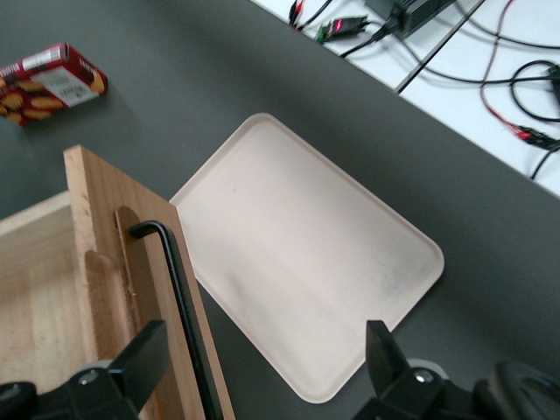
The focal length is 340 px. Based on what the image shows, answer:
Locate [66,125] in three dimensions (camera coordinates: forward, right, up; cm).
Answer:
(65.7, -42.9, 16.7)

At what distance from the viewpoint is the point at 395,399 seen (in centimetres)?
8.4

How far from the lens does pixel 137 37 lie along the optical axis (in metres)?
0.675

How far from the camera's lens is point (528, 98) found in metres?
0.496

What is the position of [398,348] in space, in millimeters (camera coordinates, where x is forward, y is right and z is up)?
(111, 38, -46)

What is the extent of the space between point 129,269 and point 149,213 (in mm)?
72

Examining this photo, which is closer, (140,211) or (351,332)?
(140,211)

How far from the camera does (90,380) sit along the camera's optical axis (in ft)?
0.317

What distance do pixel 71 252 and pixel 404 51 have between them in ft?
1.853

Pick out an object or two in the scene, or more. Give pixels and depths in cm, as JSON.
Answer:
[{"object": "tray", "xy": [306, 254], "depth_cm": 48.4}, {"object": "handle", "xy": [179, 290], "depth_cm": 20.3}]

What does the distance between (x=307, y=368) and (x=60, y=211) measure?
0.349m

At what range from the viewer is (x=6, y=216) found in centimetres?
63.1

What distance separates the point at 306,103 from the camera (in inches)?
21.53

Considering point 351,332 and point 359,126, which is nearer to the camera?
point 351,332

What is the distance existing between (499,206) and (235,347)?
0.407m

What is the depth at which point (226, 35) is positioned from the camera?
2.044 feet

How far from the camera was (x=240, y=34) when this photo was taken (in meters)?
0.617

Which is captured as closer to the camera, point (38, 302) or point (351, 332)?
point (38, 302)
